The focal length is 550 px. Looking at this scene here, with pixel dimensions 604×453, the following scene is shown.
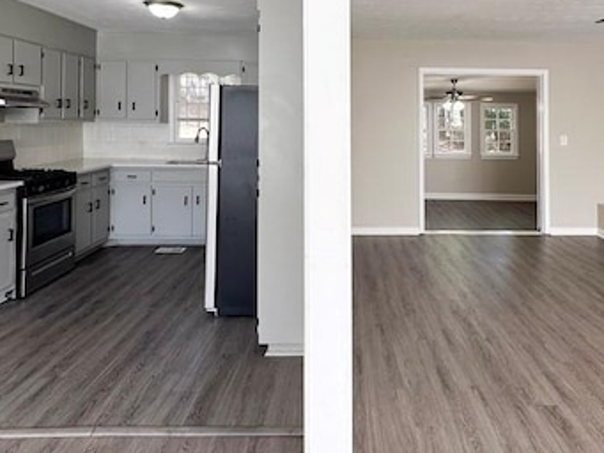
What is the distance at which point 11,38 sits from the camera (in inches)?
173

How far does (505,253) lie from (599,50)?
2.96 m

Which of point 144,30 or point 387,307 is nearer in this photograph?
point 387,307

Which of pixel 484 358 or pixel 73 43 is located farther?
pixel 73 43

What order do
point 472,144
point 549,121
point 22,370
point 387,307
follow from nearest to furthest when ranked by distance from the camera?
1. point 22,370
2. point 387,307
3. point 549,121
4. point 472,144

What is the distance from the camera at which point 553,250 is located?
641cm

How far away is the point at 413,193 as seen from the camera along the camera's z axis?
7142mm

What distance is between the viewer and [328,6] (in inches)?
60.0

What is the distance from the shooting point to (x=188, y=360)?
3.37m

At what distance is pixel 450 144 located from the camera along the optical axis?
37.8 feet

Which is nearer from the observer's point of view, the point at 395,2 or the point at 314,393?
the point at 314,393

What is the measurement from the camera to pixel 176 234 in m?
6.22

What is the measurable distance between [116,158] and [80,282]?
2.19m

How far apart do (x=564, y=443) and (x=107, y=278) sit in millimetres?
3810

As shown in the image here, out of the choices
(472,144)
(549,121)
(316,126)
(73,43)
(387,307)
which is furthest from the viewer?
(472,144)

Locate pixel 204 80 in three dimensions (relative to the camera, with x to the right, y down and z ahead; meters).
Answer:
(-1.20, -1.80, 6.54)

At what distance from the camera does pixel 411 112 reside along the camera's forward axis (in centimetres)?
698

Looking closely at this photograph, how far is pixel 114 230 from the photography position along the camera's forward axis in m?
6.22

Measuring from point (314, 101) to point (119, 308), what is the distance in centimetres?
319

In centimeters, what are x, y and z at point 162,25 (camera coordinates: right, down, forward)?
(-150, -215, 561)

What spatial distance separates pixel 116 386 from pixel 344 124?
2135mm

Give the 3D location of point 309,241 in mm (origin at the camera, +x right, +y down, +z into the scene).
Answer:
(17, 38, 1617)

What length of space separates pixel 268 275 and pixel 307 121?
2065 mm
